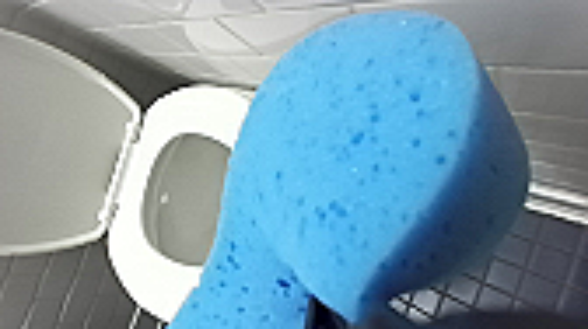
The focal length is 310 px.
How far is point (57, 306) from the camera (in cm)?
85.4
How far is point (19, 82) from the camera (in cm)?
53.0
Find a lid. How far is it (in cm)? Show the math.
Location: (68, 113)
Edge pixels: (69, 246), (70, 57)
Span in pixels = √((70 - 69)² + (246 - 57)²) = 189 px
Actual span ≈ 35.0 cm
Depth = focal length · actual span / span in pixels = 310 · 35.0 / 189 = 57.4 cm
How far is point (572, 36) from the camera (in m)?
0.16
